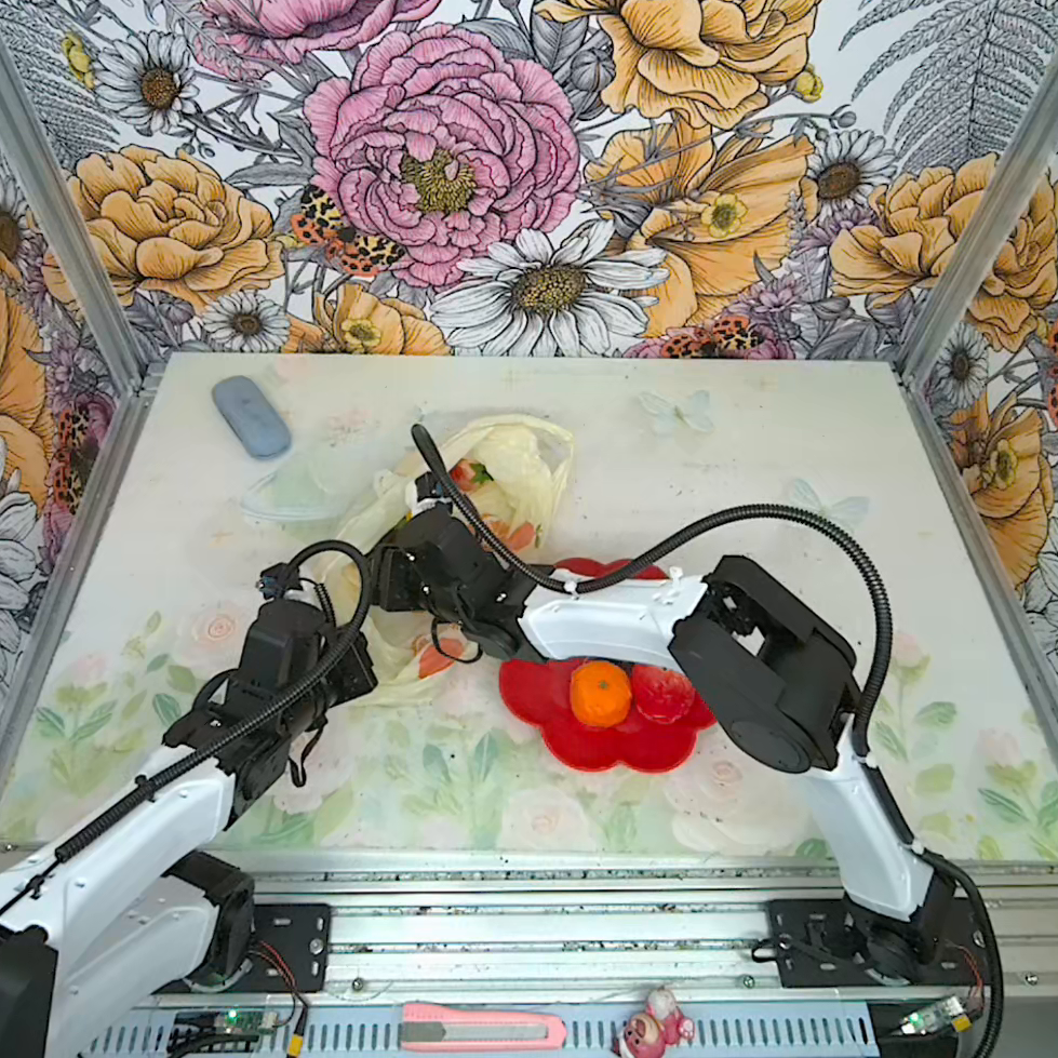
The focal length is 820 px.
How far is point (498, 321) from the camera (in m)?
1.22
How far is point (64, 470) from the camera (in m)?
1.09
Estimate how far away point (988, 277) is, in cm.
110.9
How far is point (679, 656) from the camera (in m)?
0.56
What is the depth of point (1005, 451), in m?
1.07
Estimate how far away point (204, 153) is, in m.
1.01
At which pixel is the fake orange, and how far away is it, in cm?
(601, 694), 86.6 cm
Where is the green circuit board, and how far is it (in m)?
(196, 1033), 0.738 m
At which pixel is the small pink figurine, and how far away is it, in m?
(646, 1035), 0.690 m
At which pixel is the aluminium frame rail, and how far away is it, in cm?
(399, 920), 78.9 cm
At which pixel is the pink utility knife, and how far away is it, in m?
(425, 1030), 0.706 m
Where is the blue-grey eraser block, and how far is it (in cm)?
(240, 401), 115.6 cm
